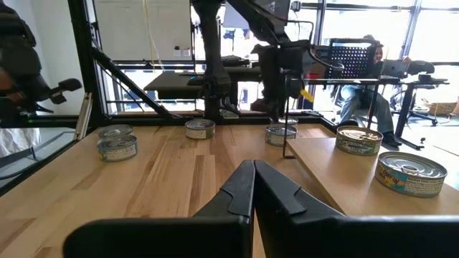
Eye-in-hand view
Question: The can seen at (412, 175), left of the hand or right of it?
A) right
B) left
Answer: A

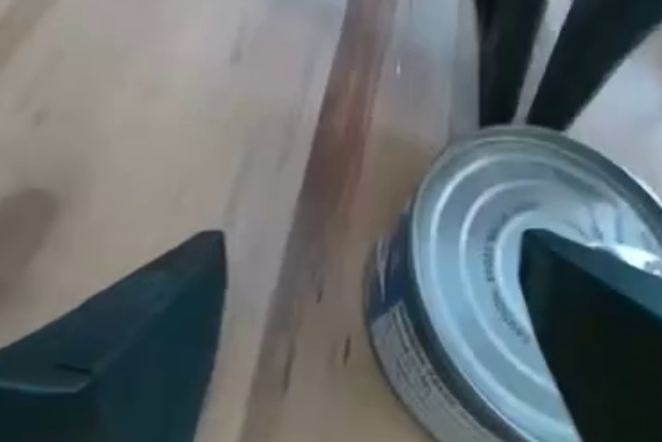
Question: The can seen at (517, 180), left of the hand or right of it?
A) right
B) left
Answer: A

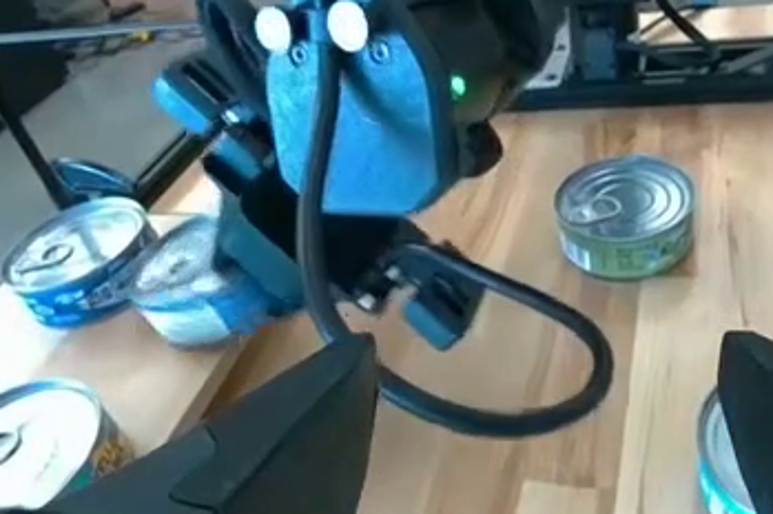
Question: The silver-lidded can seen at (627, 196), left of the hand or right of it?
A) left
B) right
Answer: B

